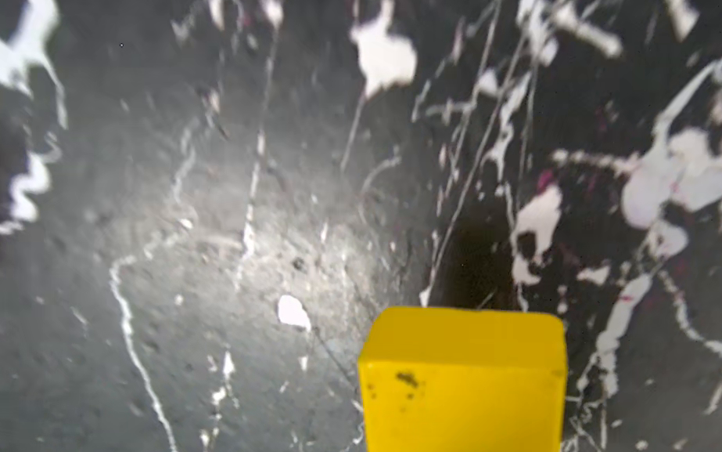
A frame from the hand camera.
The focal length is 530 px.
(1) So how far is the spot at pixel (681, 438) from the spot at pixel (313, 146)? (in cm) Just the number.
Solution: 9.6
(2) What's the distance between the spot at pixel (614, 101) and the spot at pixel (270, 9)? (in cm) Just the number.
Solution: 6.1
(3) What depth would a depth sensor at the camera report for the spot at pixel (270, 9)? (in cm) Just the number.
Solution: 9.9
